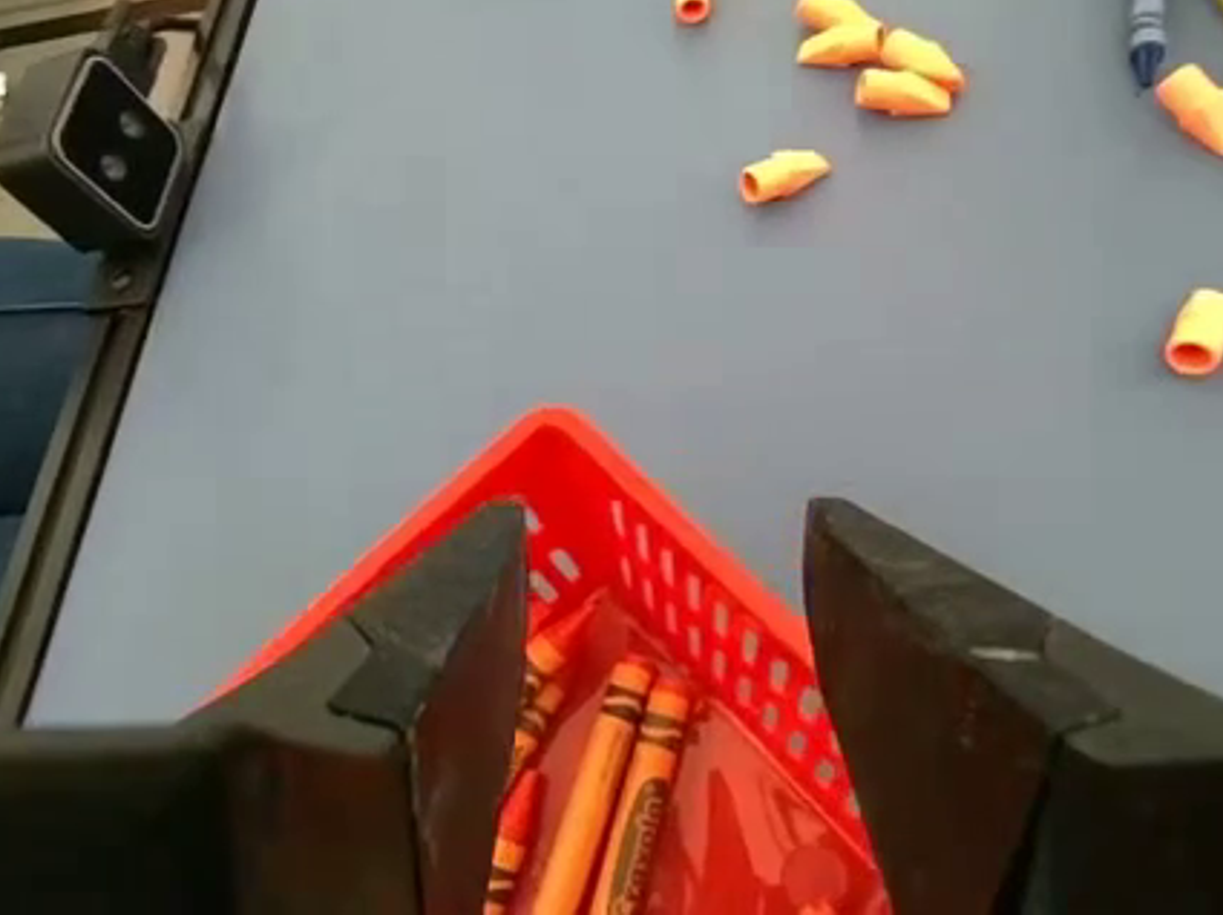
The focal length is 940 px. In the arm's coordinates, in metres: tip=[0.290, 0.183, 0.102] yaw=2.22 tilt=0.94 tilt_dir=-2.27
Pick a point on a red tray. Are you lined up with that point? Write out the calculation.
Red tray: pixel (766, 832)
Spot straight below the gripper: (756, 697)
Error right in the image: about -0.003 m
Error up in the image: about -0.019 m
Image right, in the arm's axes = (cos(yaw), sin(yaw)) = (cos(2.22), sin(2.22)) = (-0.605, 0.797)
Image up, in the arm's axes = (-sin(yaw), cos(yaw)) = (-0.797, -0.605)
Move = error right * image right + error up * image up = -0.003 * (-0.605, 0.797) + (-0.019) * (-0.797, -0.605) = (0.017, 0.009) m
New position = tip + move = (0.290, 0.183) + (0.017, 0.009) = (0.307, 0.192) m
Length of the move = sqrt(0.017^2 + 0.009^2) = 0.019 m
Lined up (within 0.02 m)? 0.019 < 0.02, so yes
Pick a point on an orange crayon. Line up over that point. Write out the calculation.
Orange crayon: pixel (631, 674)
Spot straight below the gripper: (756, 697)
Error right in the image: about -0.028 m
Error up in the image: about 0.011 m
Image right, in the arm's axes = (cos(yaw), sin(yaw)) = (cos(2.22), sin(2.22)) = (-0.605, 0.797)
Image up, in the arm's axes = (-sin(yaw), cos(yaw)) = (-0.797, -0.605)
Move = error right * image right + error up * image up = -0.028 * (-0.605, 0.797) + 0.011 * (-0.797, -0.605) = (0.008, -0.029) m
New position = tip + move = (0.290, 0.183) + (0.008, -0.029) = (0.298, 0.154) m
Length of the move = sqrt(0.008^2 + (-0.029)^2) = 0.030 m
Lined up to begin with (within 0.02 m)? 0.030 >= 0.02, so no
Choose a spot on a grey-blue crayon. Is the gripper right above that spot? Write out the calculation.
Grey-blue crayon: pixel (1149, 18)
Spot straight below the gripper: (756, 697)
Error right in the image: about 0.120 m
Error up in the image: about 0.179 m
Image right, in the arm's axes = (cos(yaw), sin(yaw)) = (cos(2.22), sin(2.22)) = (-0.605, 0.797)
Image up, in the arm's axes = (-sin(yaw), cos(yaw)) = (-0.797, -0.605)
Move = error right * image right + error up * image up = 0.120 * (-0.605, 0.797) + 0.179 * (-0.797, -0.605) = (-0.215, -0.013) m
New position = tip + move = (0.290, 0.183) + (-0.215, -0.013) = (0.075, 0.170) m
Length of the move = sqrt((-0.215)^2 + (-0.013)^2) = 0.215 m
Lined up (within 0.02 m)? 0.215 >= 0.02, so no
